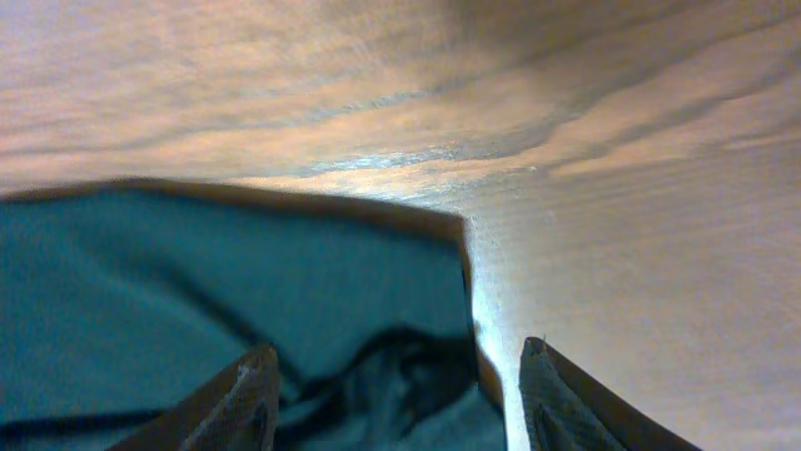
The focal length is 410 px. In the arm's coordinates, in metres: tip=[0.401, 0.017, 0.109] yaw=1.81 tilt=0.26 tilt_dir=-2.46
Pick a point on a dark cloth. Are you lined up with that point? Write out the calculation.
Dark cloth: pixel (154, 281)
Spot straight below the gripper: (424, 247)
Gap right in the picture: about -0.157 m
Gap up in the picture: about -0.027 m
Picture right, in the arm's axes = (cos(yaw), sin(yaw)) = (cos(1.81), sin(1.81)) = (-0.237, 0.972)
Picture up, in the arm's axes = (-sin(yaw), cos(yaw)) = (-0.972, -0.237)
Move = gap right * picture right + gap up * picture up = -0.157 * (-0.237, 0.972) + (-0.027) * (-0.972, -0.237) = (0.063, -0.146) m
Goal = tip + move = (0.401, 0.017) + (0.063, -0.146) = (0.464, -0.129) m
Distance to move = sqrt(0.063^2 + (-0.146)^2) = 0.159 m
Lined up (within 0.02 m)? 0.159 >= 0.02, so no
